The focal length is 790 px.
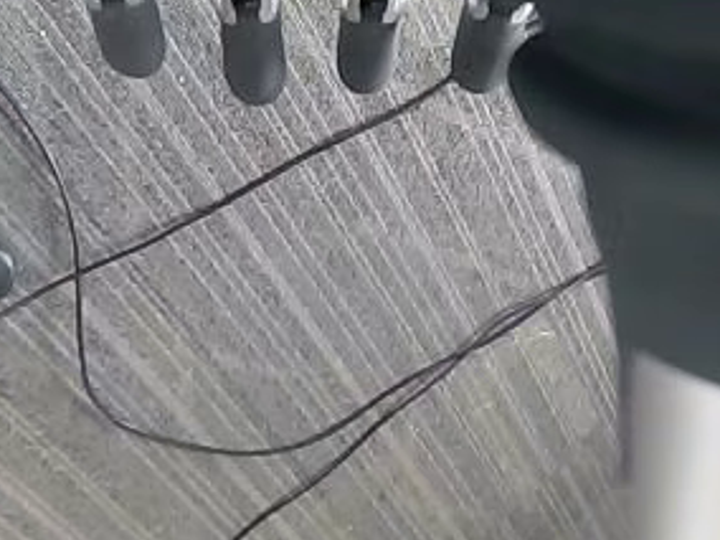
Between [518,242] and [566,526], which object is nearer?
[518,242]

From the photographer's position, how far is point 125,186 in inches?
26.84

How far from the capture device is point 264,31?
17.6 centimetres

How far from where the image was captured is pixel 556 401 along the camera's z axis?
1022 mm

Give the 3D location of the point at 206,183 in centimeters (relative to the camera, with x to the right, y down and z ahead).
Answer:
(-14.1, -8.0, 71.2)

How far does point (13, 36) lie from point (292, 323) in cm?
36.5

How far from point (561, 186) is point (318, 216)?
11.96 inches

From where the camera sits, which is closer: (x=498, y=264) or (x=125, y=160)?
(x=125, y=160)

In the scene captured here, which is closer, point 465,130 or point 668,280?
point 668,280

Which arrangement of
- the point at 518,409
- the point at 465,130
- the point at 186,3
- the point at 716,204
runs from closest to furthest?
the point at 716,204 → the point at 186,3 → the point at 465,130 → the point at 518,409

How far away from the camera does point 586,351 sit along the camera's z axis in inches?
39.95

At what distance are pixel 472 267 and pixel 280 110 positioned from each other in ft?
0.972

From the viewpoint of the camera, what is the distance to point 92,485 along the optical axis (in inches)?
30.46

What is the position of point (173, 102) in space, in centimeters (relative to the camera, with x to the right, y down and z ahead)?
(-16.1, -14.5, 67.2)

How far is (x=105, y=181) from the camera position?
673 millimetres

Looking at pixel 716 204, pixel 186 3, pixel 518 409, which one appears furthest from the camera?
pixel 518 409

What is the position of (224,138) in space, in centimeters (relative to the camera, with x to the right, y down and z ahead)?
(-12.3, -12.0, 70.3)

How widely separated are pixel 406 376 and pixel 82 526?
368 millimetres

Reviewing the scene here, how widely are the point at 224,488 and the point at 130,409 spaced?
146 mm

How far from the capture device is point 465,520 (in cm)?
102.0

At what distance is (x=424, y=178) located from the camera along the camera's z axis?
81.2cm

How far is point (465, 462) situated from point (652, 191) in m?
0.963

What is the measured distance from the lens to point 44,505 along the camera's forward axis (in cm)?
76.0
